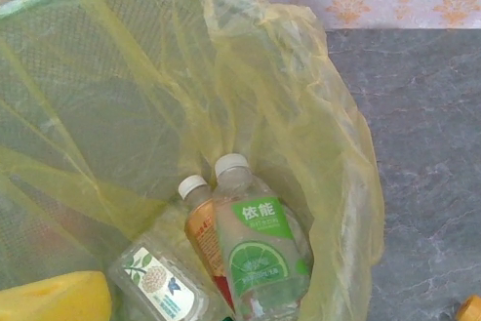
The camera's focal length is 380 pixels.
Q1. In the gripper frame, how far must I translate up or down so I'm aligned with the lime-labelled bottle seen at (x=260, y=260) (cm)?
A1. It's 12.4 cm down.

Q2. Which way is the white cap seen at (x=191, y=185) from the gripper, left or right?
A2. It's left for the white cap seen at (x=191, y=185).

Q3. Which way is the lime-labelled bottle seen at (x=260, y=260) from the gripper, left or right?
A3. It's left for the lime-labelled bottle seen at (x=260, y=260).

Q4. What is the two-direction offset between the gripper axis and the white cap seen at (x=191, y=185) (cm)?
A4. The gripper should go 11.3 cm left and 14.1 cm down.

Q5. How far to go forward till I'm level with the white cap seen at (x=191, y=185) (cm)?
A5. Still 27.6 cm.

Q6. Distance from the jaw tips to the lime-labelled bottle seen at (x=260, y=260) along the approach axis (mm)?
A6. Roughly 146 mm ahead of the tips.

